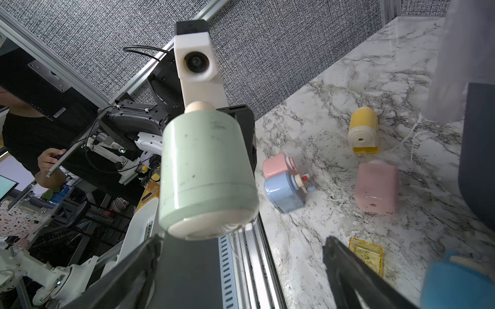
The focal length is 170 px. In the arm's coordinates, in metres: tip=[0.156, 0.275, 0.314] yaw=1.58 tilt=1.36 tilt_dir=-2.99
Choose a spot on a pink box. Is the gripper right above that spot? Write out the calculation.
Pink box: at (377, 181)
Going straight down, the gripper lands at: (242, 248)
Offset right in the image ≈ 0.119 m
Offset up in the image ≈ 0.144 m
Image right, in the arm's axes = (cos(yaw), sin(yaw)) = (cos(1.58), sin(1.58)) = (-0.009, 1.000)
Image up, in the arm's axes = (-sin(yaw), cos(yaw)) = (-1.000, -0.009)
Move = offset right * image right + offset up * image up = 0.119 * (-0.009, 1.000) + 0.144 * (-1.000, -0.009) = (-0.145, 0.118) m
Target = tip + move = (0.156, 0.275) + (-0.145, 0.118) = (0.011, 0.393) m
Length of the move = sqrt((-0.145)^2 + 0.118^2) = 0.187 m
Lined up (within 0.02 m)? 0.187 >= 0.02, so no
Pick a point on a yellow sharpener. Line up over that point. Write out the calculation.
Yellow sharpener: at (363, 127)
Going straight down, the gripper lands at: (242, 248)
Offset right in the image ≈ 0.151 m
Offset up in the image ≈ 0.252 m
Image right, in the arm's axes = (cos(yaw), sin(yaw)) = (cos(1.58), sin(1.58)) = (-0.009, 1.000)
Image up, in the arm's axes = (-sin(yaw), cos(yaw)) = (-1.000, -0.009)
Move = offset right * image right + offset up * image up = 0.151 * (-0.009, 1.000) + 0.252 * (-1.000, -0.009) = (-0.253, 0.149) m
Target = tip + move = (0.156, 0.275) + (-0.253, 0.149) = (-0.097, 0.424) m
Length of the move = sqrt((-0.253)^2 + 0.149^2) = 0.294 m
Lined up before the move (within 0.02 m)? 0.294 >= 0.02, so no
